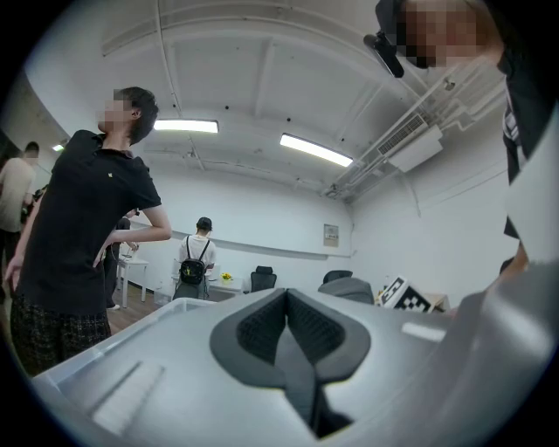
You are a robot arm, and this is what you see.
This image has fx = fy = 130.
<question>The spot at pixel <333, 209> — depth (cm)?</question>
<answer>About 325 cm.</answer>
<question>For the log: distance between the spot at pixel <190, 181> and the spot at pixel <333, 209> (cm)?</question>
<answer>About 355 cm.</answer>
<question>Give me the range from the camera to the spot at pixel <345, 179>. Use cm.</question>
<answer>About 285 cm.</answer>
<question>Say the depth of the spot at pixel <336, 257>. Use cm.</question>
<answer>About 299 cm.</answer>
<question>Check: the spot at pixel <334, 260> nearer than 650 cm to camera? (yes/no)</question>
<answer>Yes.</answer>
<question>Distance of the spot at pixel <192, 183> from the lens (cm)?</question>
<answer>About 264 cm.</answer>
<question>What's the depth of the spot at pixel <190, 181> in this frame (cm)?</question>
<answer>About 264 cm.</answer>
